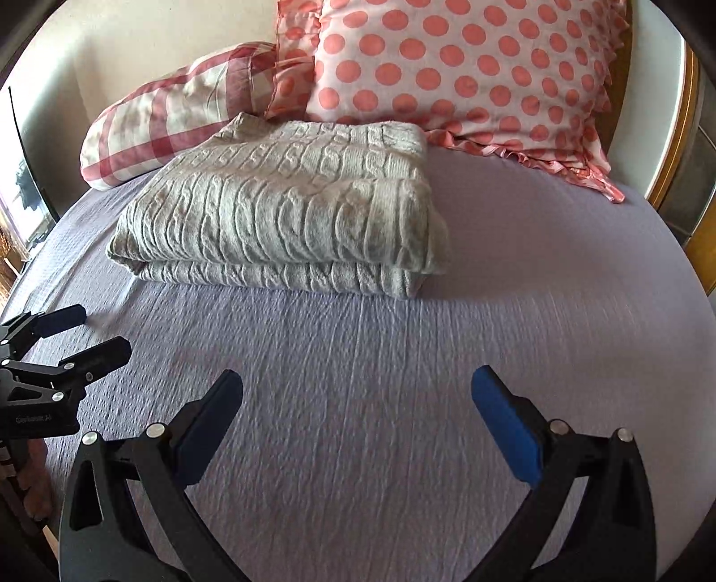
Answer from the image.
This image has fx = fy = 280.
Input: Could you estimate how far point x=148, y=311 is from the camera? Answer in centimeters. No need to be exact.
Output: Estimated at 16 centimeters.
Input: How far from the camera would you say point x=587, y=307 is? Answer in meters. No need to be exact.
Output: About 0.15 meters from the camera.
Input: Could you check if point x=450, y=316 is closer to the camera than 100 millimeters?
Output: No
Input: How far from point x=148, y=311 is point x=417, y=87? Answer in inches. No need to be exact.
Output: Approximately 13 inches.
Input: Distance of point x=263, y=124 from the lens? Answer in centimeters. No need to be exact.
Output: Maybe 28 centimeters.
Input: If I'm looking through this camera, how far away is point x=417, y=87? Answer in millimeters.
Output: 240 millimeters.
